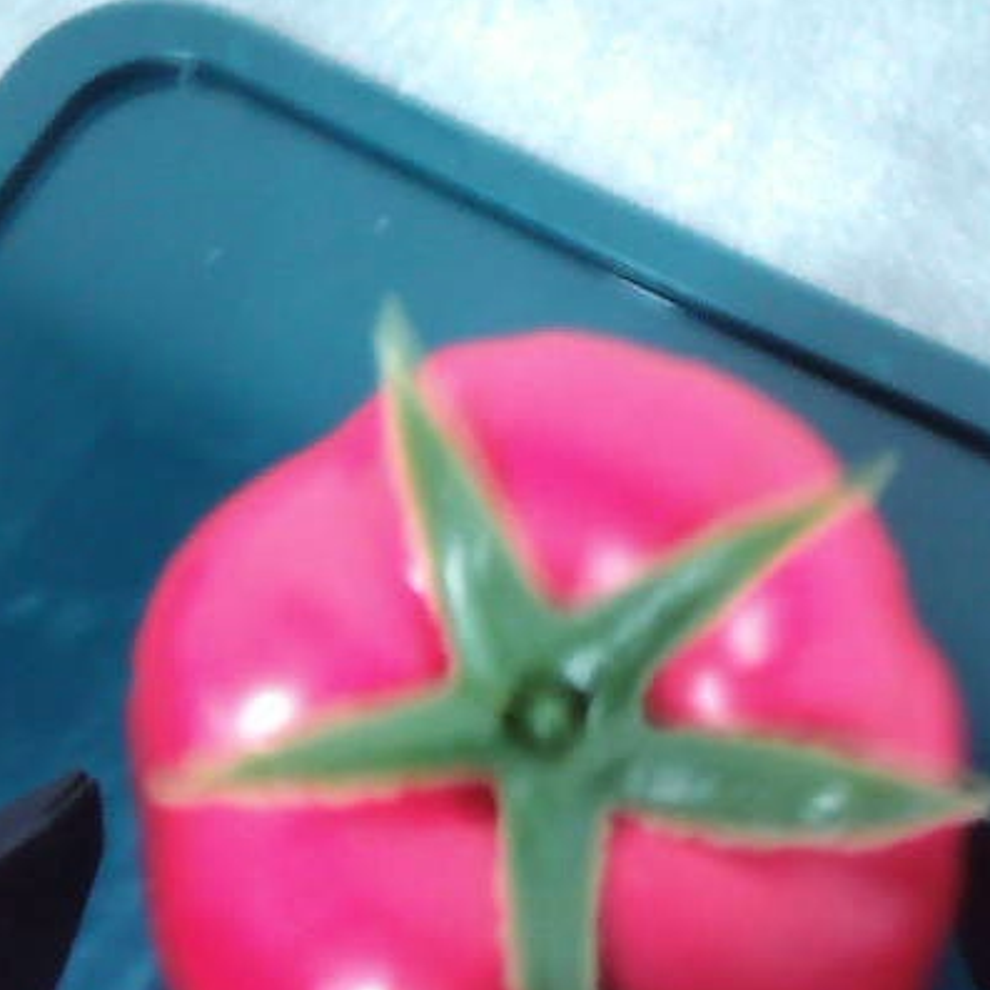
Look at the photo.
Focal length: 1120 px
- tomato (x, y): (544, 766)
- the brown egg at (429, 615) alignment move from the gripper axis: no brown egg visible
